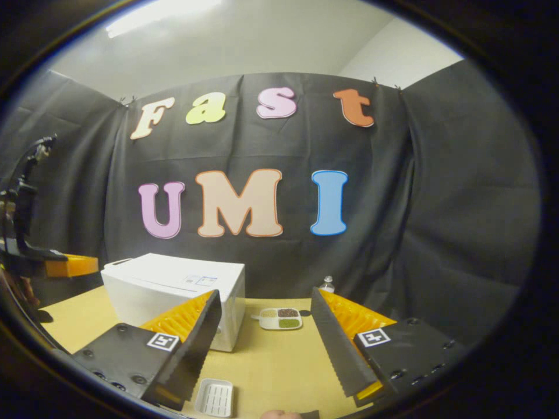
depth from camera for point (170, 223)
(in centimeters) 76.0 centimeters
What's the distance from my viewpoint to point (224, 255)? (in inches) 29.9 inches
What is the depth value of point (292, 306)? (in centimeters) 68.7 centimeters
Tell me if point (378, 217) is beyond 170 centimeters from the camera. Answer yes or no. no
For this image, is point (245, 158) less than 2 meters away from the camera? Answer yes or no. yes
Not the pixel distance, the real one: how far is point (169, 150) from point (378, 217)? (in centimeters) 103.9 centimeters
